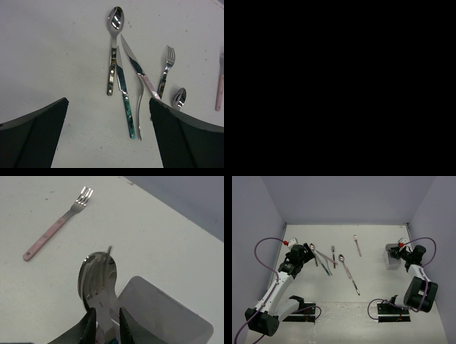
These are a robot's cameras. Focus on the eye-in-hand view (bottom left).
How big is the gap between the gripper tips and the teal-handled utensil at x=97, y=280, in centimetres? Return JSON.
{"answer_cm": 2.4}
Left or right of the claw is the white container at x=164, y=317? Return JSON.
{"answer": "right"}
